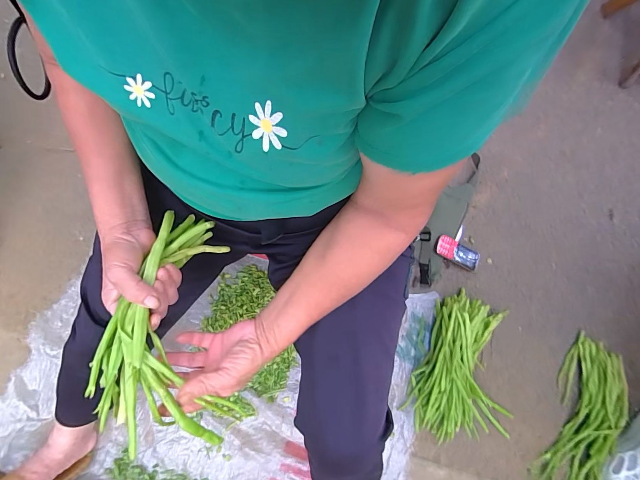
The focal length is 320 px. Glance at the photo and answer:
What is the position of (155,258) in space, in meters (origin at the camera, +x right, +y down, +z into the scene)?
(-0.180, 0.021, 0.347)

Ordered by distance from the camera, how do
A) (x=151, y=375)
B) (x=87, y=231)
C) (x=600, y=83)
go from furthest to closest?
(x=600, y=83)
(x=87, y=231)
(x=151, y=375)

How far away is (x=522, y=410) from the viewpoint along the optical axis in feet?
2.268

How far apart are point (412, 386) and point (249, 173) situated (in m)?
0.645

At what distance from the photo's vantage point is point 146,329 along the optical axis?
329 mm

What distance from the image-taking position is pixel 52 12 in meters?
0.224

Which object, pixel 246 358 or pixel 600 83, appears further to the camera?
pixel 600 83

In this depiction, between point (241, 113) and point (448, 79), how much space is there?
14.1cm

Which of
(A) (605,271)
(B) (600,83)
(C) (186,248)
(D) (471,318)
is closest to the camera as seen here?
(C) (186,248)

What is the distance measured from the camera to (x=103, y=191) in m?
0.352

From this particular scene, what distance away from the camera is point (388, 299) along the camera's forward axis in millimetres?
403

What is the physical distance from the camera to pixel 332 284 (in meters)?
0.345

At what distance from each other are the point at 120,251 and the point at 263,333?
178 millimetres

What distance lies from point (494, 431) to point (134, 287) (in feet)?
2.529

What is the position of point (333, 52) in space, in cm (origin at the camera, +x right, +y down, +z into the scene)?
(0.7, -10.2, 17.1)

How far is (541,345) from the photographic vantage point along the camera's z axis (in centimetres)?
72.0

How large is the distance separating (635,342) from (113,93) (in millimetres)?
1041

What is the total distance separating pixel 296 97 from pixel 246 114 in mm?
46

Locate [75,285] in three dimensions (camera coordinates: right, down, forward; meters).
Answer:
(-0.596, 0.110, 0.770)

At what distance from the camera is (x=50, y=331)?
698 mm

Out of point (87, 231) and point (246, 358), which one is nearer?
point (246, 358)

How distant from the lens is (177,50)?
0.209m

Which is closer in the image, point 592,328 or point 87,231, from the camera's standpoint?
point 592,328
